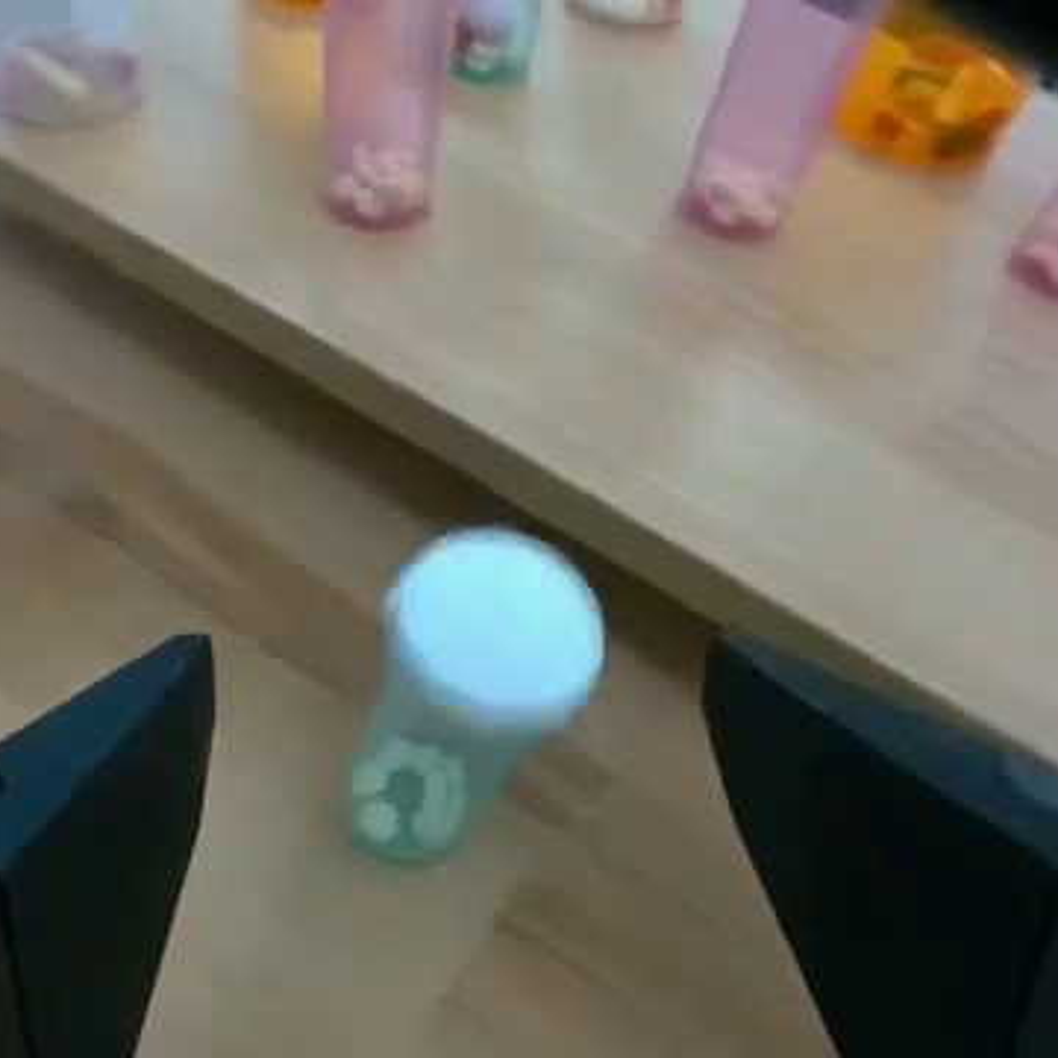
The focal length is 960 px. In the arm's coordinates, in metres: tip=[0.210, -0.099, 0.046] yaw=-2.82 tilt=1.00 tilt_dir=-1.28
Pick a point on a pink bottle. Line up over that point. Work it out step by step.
Pink bottle: at (800, 86)
Where the gripper would land: (481, 720)
Error right in the picture ≈ 0.062 m
Error up in the picture ≈ 0.119 m
Picture right, in the arm's axes = (cos(yaw), sin(yaw)) = (cos(-2.82), sin(-2.82)) = (-0.949, -0.316)
Picture up, in the arm's axes = (-sin(yaw), cos(yaw)) = (0.316, -0.949)
Move = error right * picture right + error up * picture up = 0.062 * (-0.949, -0.316) + 0.119 * (0.316, -0.949) = (-0.021, -0.133) m
Target = tip + move = (0.210, -0.099) + (-0.021, -0.133) = (0.189, -0.232) m
Distance to move = sqrt((-0.021)^2 + (-0.133)^2) = 0.135 m
Lined up to begin with (within 0.02 m)? 0.135 >= 0.02, so no
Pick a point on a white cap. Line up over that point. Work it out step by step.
White cap: at (495, 615)
Where the gripper would land: (481, 720)
Error right in the picture ≈ 0.001 m
Error up in the picture ≈ 0.013 m
Picture right, in the arm's axes = (cos(yaw), sin(yaw)) = (cos(-2.82), sin(-2.82)) = (-0.949, -0.316)
Picture up, in the arm's axes = (-sin(yaw), cos(yaw)) = (0.316, -0.949)
Move = error right * picture right + error up * picture up = 0.001 * (-0.949, -0.316) + 0.013 * (0.316, -0.949) = (0.003, -0.013) m
Target = tip + move = (0.210, -0.099) + (0.003, -0.013) = (0.213, -0.112) m
Distance to move = sqrt(0.003^2 + (-0.013)^2) = 0.013 m
Lined up to begin with (within 0.02 m)? 0.013 < 0.02, so yes
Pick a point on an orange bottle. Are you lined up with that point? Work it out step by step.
Orange bottle: at (938, 92)
Where the gripper would land: (481, 720)
Error right in the picture ≈ 0.110 m
Error up in the picture ≈ 0.156 m
Picture right, in the arm's axes = (cos(yaw), sin(yaw)) = (cos(-2.82), sin(-2.82)) = (-0.949, -0.316)
Picture up, in the arm's axes = (-sin(yaw), cos(yaw)) = (0.316, -0.949)
Move = error right * picture right + error up * picture up = 0.110 * (-0.949, -0.316) + 0.156 * (0.316, -0.949) = (-0.055, -0.183) m
Target = tip + move = (0.210, -0.099) + (-0.055, -0.183) = (0.155, -0.282) m
Distance to move = sqrt((-0.055)^2 + (-0.183)^2) = 0.191 m
Lined up (within 0.02 m)? 0.191 >= 0.02, so no
